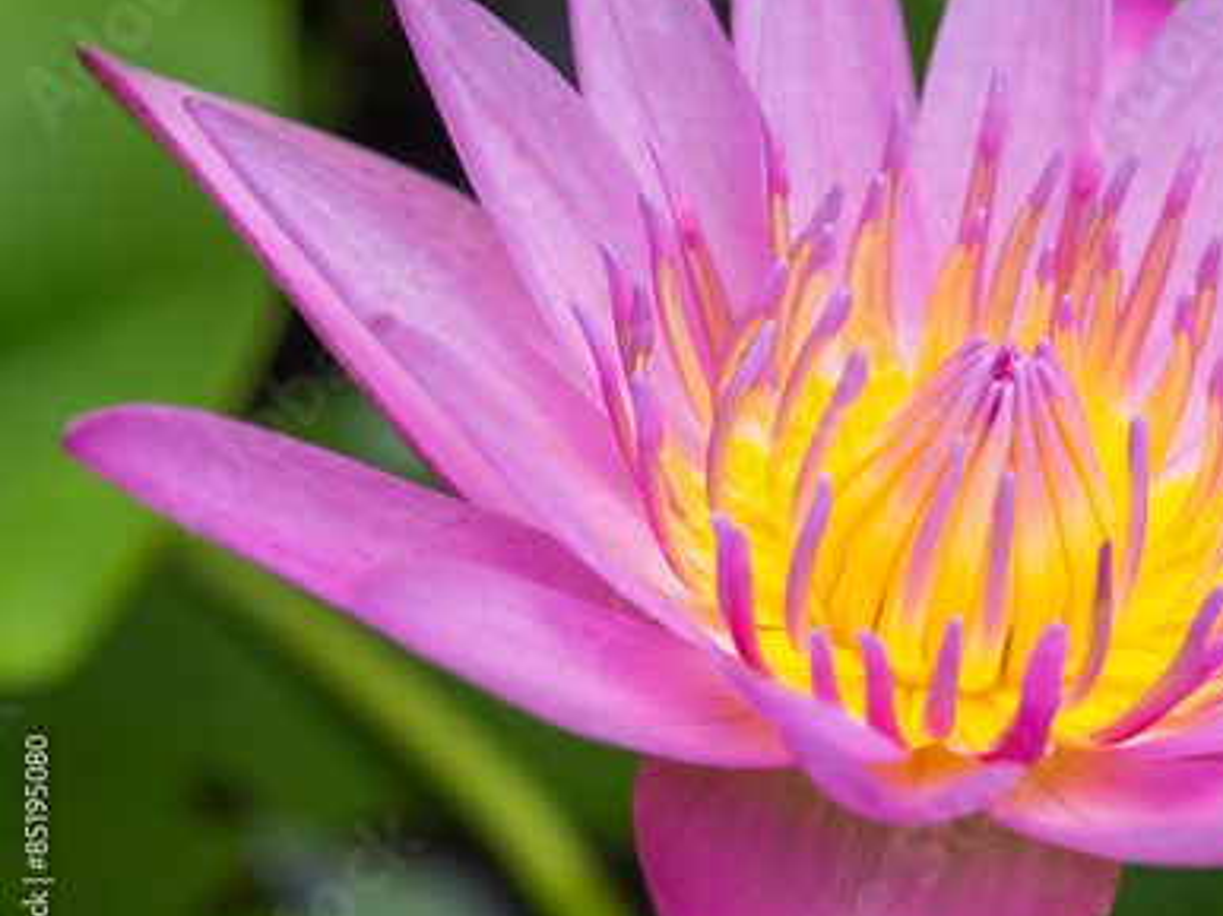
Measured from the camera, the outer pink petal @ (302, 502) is 12.2 cm away.
